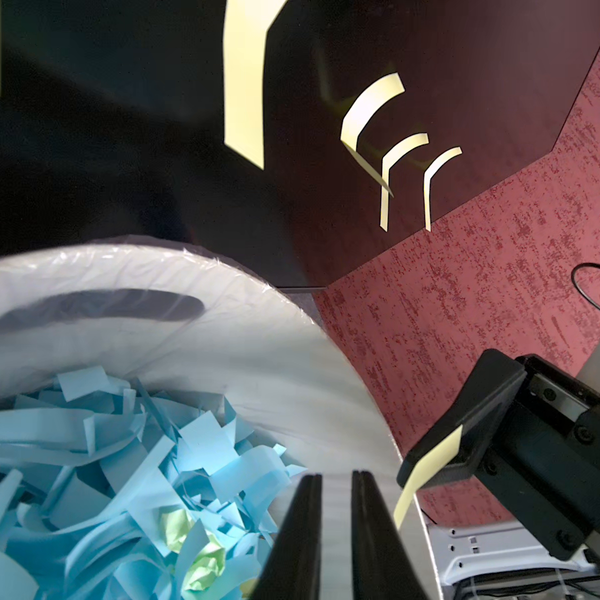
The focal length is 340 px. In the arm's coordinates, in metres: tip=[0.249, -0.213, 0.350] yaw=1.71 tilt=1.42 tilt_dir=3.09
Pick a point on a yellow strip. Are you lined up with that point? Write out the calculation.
Yellow strip: at (452, 153)
Spot straight below the gripper: (121, 564)
Error right in the picture ≈ 0.060 m
Error up in the picture ≈ 0.246 m
Picture right, in the arm's axes = (cos(yaw), sin(yaw)) = (cos(1.71), sin(1.71)) = (-0.139, 0.990)
Picture up, in the arm's axes = (-sin(yaw), cos(yaw)) = (-0.990, -0.139)
Move = error right × picture right + error up × picture up = 0.060 × (-0.139, 0.990) + 0.246 × (-0.990, -0.139) = (-0.252, 0.025) m
Target = tip + move = (0.249, -0.213) + (-0.252, 0.025) = (-0.003, -0.188) m
Length of the move = √((-0.252)² + 0.025²) = 0.253 m
Lined up (within 0.02 m)? 0.253 ≥ 0.02, so no
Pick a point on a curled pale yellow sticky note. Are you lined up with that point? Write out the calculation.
Curled pale yellow sticky note: at (416, 140)
Spot straight below the gripper: (121, 564)
Error right in the picture ≈ 0.015 m
Error up in the picture ≈ 0.203 m
Picture right, in the arm's axes = (cos(yaw), sin(yaw)) = (cos(1.71), sin(1.71)) = (-0.139, 0.990)
Picture up, in the arm's axes = (-sin(yaw), cos(yaw)) = (-0.990, -0.139)
Move = error right × picture right + error up × picture up = 0.015 × (-0.139, 0.990) + 0.203 × (-0.990, -0.139) = (-0.203, -0.013) m
Target = tip + move = (0.249, -0.213) + (-0.203, -0.013) = (0.046, -0.226) m
Length of the move = √((-0.203)² + (-0.013)²) = 0.203 m
Lined up (within 0.02 m)? 0.203 ≥ 0.02, so no
